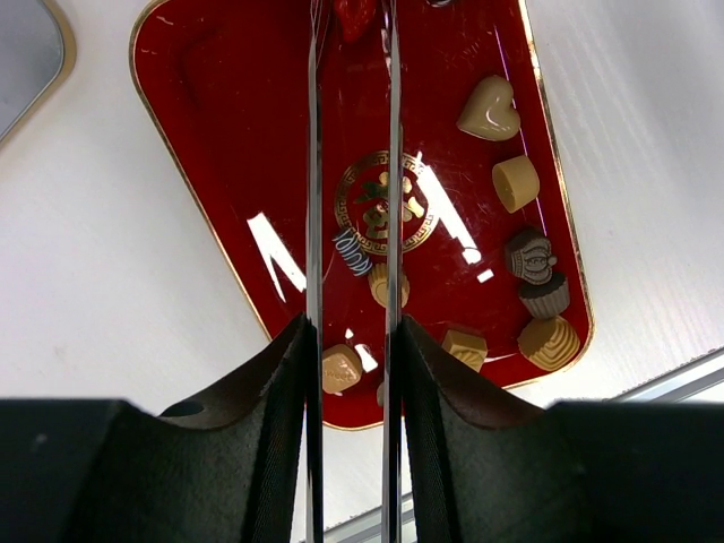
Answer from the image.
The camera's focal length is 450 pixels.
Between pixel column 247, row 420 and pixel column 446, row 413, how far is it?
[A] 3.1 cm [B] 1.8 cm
A
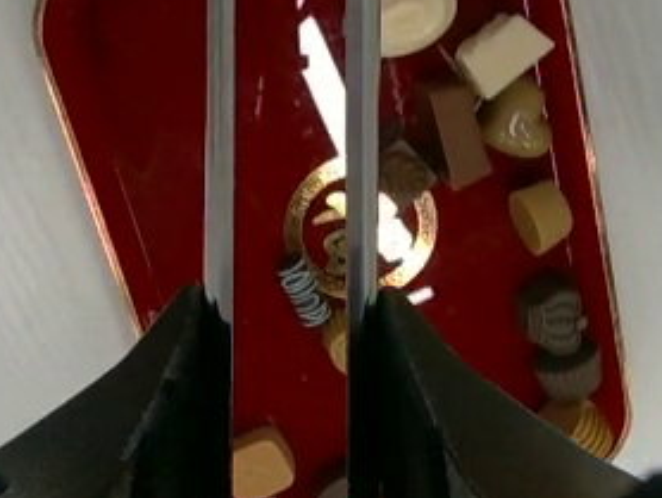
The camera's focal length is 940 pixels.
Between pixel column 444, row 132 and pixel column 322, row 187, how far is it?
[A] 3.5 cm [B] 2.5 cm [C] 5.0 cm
C
